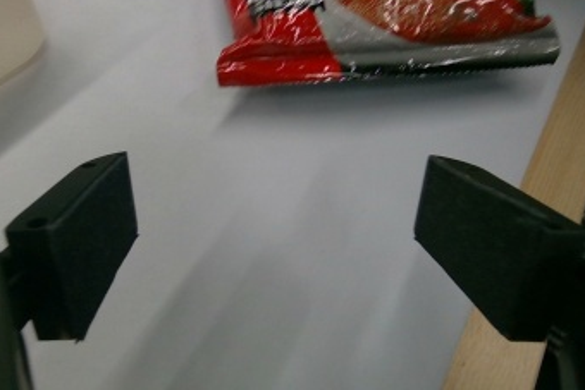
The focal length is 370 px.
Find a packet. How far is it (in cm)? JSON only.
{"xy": [327, 30], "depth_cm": 15.5}
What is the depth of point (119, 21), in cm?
21.4
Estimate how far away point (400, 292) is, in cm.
13.5
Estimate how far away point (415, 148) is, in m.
0.169
